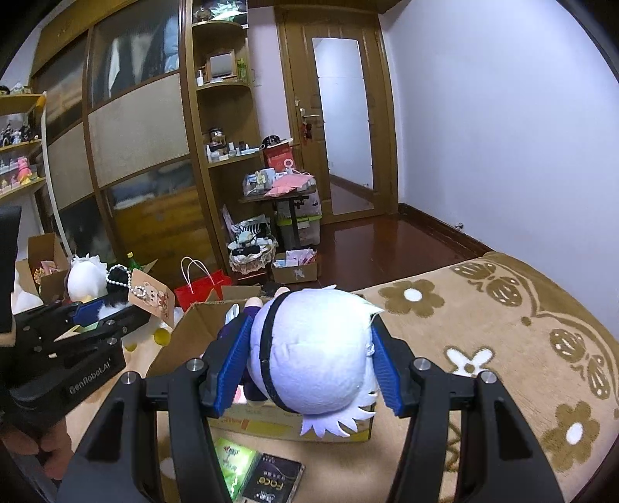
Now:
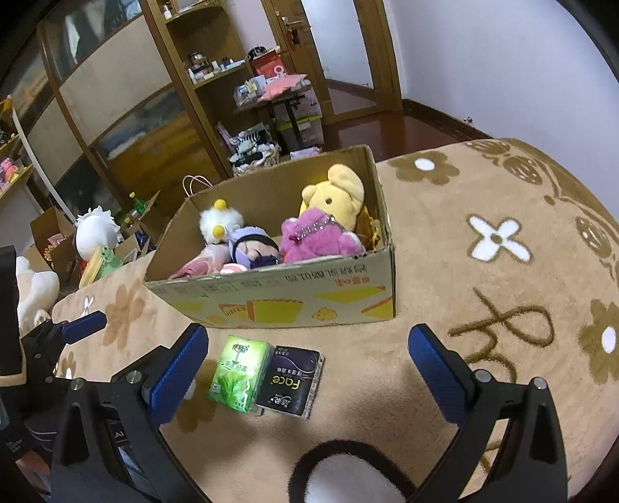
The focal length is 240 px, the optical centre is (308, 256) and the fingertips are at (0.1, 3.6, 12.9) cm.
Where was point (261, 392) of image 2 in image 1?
[248, 488]
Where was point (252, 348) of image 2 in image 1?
[242, 453]
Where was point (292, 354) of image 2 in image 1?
[277, 461]
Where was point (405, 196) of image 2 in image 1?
[390, 328]
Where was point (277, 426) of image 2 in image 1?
out of view
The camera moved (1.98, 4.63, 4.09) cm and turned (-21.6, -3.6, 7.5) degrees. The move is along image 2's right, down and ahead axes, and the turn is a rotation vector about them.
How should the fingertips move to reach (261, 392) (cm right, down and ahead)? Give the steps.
Match in image 1: (248, 488)
Lens distortion: too large to triangulate
Depth by eye ~ 18.7 cm
Right of the camera ~ -4.2 cm
Down from the camera ~ 12.1 cm
From the fingertips = (right, down, depth) - fingertips = (-4.2, 12.1, 18.7) - (0.1, 3.6, 12.9) = (-4.3, 8.5, 5.8) cm
Between the fingers? no
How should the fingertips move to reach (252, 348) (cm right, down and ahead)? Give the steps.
Match in image 1: (242, 453)
Lens distortion: too large to triangulate
Depth by eye ~ 21.1 cm
Right of the camera ~ -5.4 cm
Down from the camera ~ 8.7 cm
From the fingertips = (right, down, depth) - fingertips = (-5.4, 8.7, 21.1) - (0.1, 3.6, 12.9) = (-5.5, 5.1, 8.2) cm
Between the fingers? no
